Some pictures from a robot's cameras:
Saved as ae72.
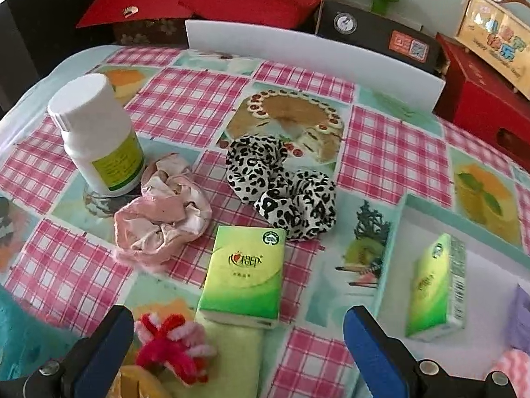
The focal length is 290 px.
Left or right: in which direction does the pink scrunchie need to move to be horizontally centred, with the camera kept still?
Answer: Right
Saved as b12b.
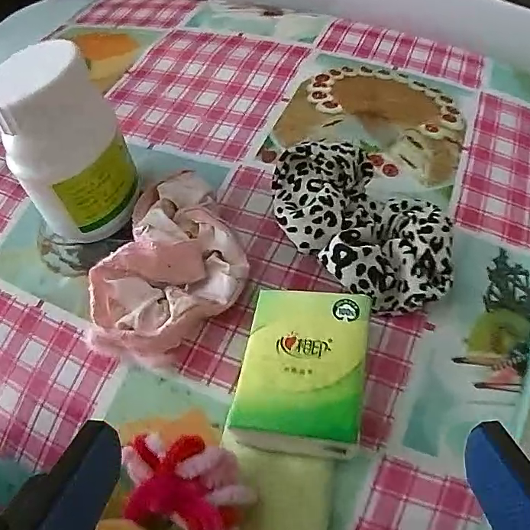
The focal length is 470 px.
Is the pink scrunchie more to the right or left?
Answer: Left
